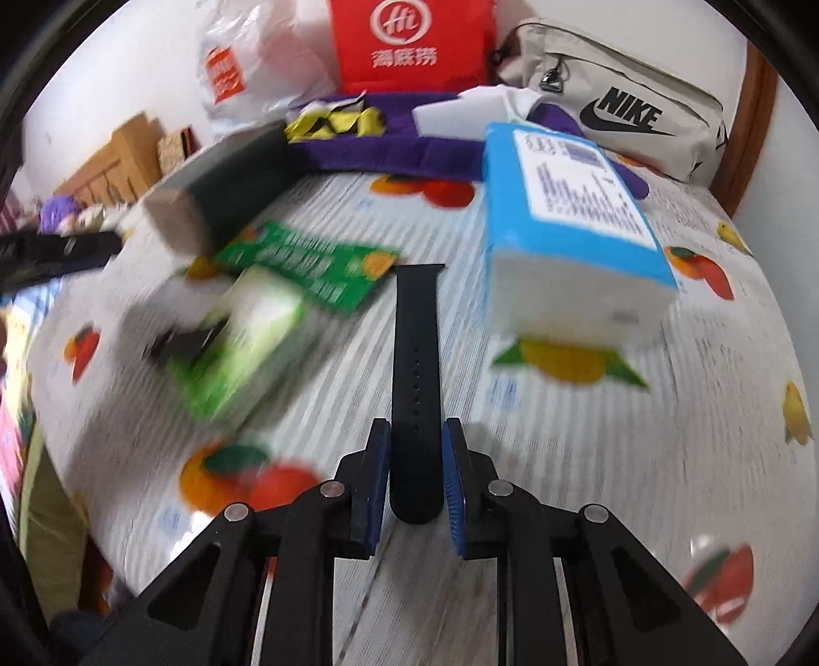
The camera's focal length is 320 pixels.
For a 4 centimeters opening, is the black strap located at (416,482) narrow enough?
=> Yes.
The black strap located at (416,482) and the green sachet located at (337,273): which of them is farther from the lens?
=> The green sachet.
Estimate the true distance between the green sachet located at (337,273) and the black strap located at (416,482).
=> 11.6 centimeters.
